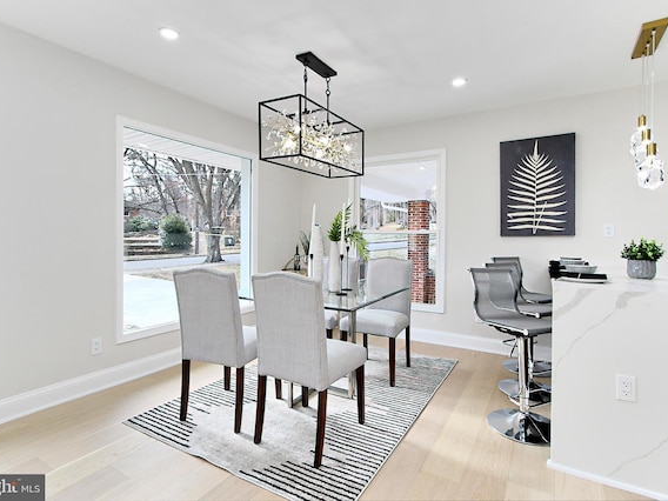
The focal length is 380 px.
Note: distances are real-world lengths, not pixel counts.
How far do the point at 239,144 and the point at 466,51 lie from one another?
8.55ft

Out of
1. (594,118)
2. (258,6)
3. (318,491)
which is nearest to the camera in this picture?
(318,491)

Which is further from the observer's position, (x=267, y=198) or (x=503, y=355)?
(x=267, y=198)

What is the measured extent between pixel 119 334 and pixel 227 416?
1.33 meters

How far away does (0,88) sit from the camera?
8.14 feet

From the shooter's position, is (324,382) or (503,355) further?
(503,355)

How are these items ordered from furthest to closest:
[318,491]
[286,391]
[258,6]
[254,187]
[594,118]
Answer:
1. [254,187]
2. [594,118]
3. [286,391]
4. [258,6]
5. [318,491]

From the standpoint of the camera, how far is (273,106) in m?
3.92

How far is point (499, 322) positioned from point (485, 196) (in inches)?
81.2

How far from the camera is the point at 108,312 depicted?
314 cm

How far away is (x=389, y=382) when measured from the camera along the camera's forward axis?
3.13 m

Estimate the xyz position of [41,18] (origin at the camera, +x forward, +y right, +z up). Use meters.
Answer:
(2.41, -1.84, 1.46)

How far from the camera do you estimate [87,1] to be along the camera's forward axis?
2.24 meters

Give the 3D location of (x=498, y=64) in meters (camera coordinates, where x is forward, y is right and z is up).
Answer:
(2.94, 1.28, 1.46)

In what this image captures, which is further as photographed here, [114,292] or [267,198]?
[267,198]

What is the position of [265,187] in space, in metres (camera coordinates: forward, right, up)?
(4.68, -0.84, 0.77)

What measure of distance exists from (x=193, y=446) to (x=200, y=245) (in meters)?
2.30

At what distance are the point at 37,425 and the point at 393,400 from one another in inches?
93.2

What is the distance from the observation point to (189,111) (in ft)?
12.3

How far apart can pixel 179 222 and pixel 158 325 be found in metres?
1.01

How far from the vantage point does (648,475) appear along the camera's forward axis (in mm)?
1764

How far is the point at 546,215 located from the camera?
373 cm

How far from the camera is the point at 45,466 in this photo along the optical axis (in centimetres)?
201
